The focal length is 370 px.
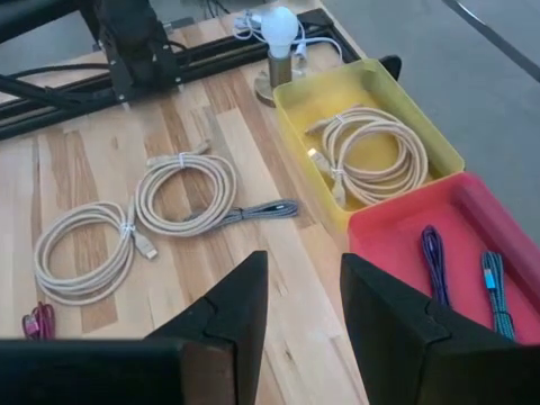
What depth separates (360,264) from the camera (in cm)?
9.6

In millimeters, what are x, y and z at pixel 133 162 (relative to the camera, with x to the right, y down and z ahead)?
(-224, -65, 606)

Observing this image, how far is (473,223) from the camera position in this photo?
0.49 m

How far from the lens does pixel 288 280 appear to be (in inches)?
18.93

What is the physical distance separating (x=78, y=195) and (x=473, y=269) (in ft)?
1.91

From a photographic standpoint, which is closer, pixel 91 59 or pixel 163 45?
pixel 163 45

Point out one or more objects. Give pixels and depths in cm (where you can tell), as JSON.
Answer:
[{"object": "white bulb lamp", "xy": [284, 33], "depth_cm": 55.9}, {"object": "beige cable coil", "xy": [371, 156]}]

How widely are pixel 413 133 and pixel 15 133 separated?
2.204ft

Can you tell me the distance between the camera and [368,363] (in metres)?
0.08

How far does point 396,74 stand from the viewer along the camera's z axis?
26.39 inches

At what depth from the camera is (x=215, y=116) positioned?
0.65 metres

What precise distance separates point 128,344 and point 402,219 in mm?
508

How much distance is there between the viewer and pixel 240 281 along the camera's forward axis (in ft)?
0.28

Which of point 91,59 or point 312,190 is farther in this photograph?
point 91,59

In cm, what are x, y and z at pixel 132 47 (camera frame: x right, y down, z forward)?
(-23.1, -26.0, 62.0)

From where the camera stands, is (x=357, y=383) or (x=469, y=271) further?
(x=469, y=271)

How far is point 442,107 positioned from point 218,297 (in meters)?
1.96

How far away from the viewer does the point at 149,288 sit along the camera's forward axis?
0.49 metres
